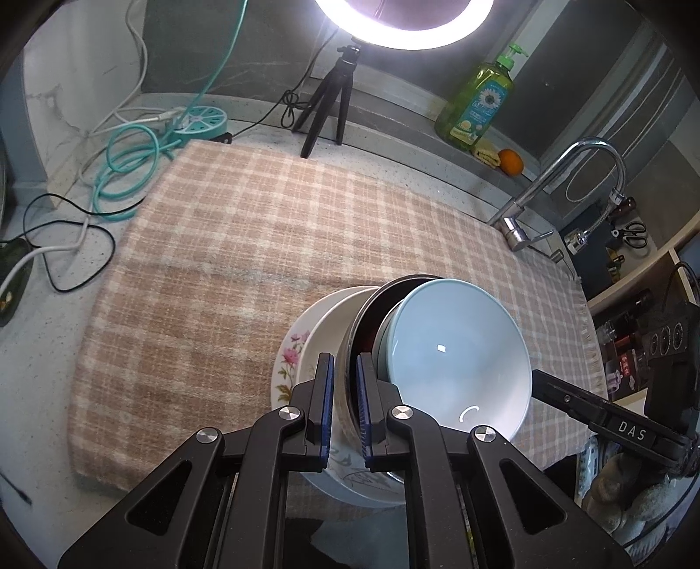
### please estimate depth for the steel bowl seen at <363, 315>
14 centimeters

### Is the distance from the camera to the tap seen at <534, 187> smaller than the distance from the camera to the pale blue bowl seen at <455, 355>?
nope

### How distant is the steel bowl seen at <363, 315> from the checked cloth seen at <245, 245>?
17 centimeters

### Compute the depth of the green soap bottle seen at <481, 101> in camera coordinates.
37 centimeters

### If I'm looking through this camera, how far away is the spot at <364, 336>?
14 centimeters

